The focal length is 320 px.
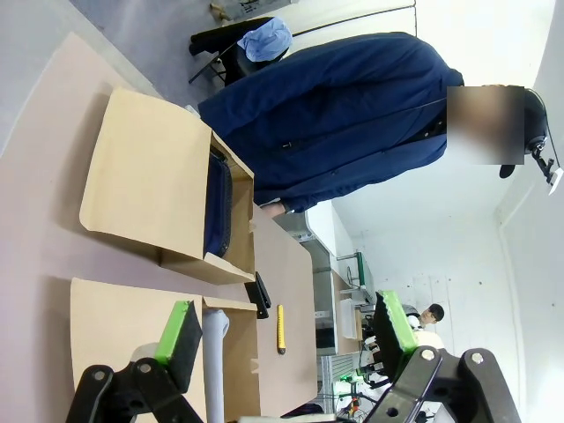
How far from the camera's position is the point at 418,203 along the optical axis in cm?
370.3

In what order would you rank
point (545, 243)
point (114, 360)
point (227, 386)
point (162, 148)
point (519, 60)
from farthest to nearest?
point (545, 243), point (519, 60), point (227, 386), point (162, 148), point (114, 360)

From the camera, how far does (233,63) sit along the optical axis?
224.3cm

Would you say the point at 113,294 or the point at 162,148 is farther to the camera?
the point at 162,148

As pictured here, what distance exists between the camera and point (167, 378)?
8.6 cm

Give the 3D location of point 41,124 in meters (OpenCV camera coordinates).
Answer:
(-0.299, -0.114, 0.307)

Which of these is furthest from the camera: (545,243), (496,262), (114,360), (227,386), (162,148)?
(496,262)

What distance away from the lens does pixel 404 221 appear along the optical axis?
13.159ft

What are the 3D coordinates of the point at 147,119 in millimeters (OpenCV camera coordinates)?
(-200, -145, 433)

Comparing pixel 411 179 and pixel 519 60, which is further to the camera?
pixel 411 179

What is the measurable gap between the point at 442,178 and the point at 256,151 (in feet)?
10.330

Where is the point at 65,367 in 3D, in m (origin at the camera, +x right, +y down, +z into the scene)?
(-0.254, 0.178, 0.284)

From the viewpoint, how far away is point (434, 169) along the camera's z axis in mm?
3246

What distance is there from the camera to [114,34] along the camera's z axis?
4.665 feet

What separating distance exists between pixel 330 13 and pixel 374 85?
2.174 m

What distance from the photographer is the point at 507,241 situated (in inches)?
131.14

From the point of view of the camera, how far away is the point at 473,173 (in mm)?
3181

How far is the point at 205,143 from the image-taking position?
0.518 m

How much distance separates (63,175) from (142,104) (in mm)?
166

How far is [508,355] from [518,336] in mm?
250

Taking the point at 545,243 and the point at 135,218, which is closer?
the point at 135,218

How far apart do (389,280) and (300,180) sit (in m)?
3.289

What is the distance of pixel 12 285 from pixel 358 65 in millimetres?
726
